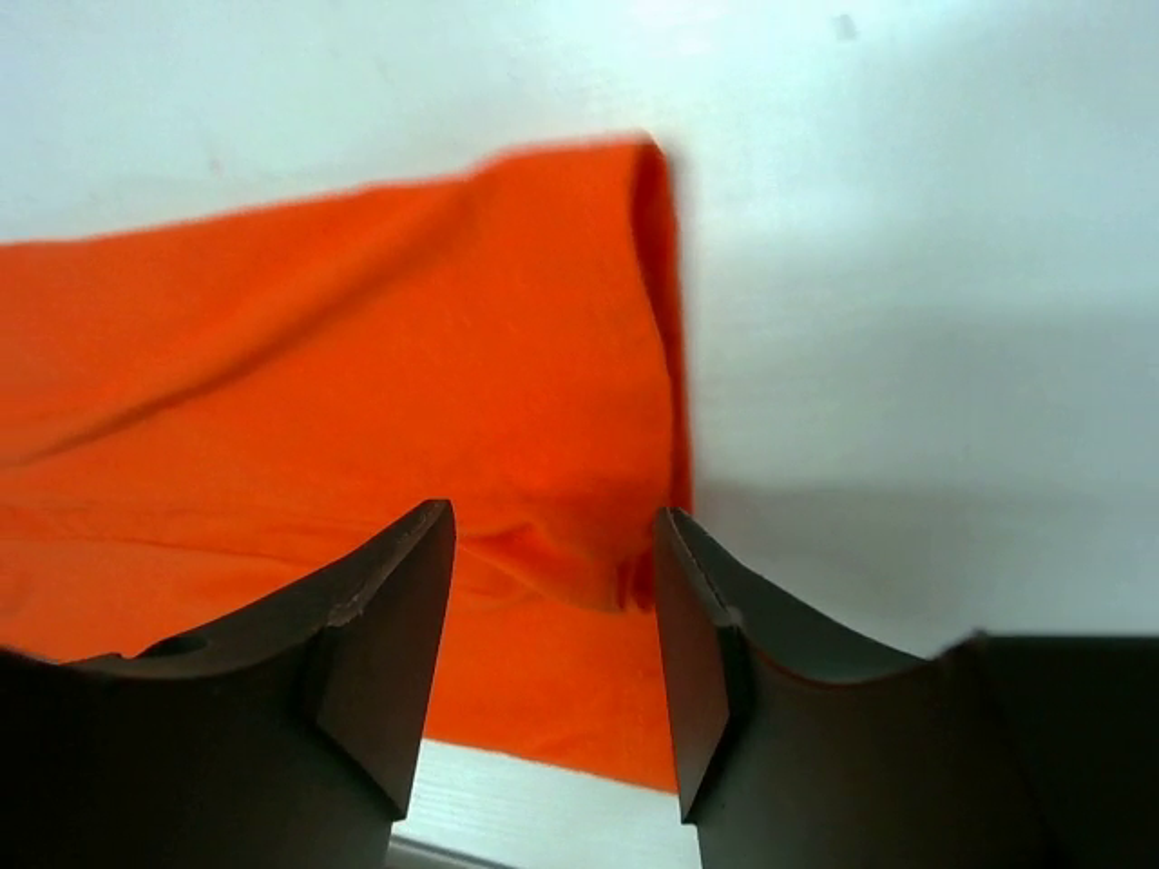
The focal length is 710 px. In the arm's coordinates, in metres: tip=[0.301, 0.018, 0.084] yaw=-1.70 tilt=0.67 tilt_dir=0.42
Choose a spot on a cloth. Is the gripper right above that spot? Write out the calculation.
Cloth: pixel (236, 390)
Going straight down, the gripper lands at: (646, 435)
Error right in the picture: about -0.162 m
Error up in the picture: about -0.003 m
Picture right, in the arm's axes = (cos(yaw), sin(yaw)) = (cos(-1.70), sin(-1.70)) = (-0.129, -0.992)
Picture up, in the arm's axes = (-sin(yaw), cos(yaw)) = (0.992, -0.129)
Move = error right * picture right + error up * picture up = -0.162 * (-0.129, -0.992) + (-0.003) * (0.992, -0.129) = (0.018, 0.161) m
Target = tip + move = (0.301, 0.018) + (0.018, 0.161) = (0.319, 0.179) m
Distance to move = sqrt(0.018^2 + 0.161^2) = 0.162 m
Lined up (within 0.02 m)? 0.162 >= 0.02, so no
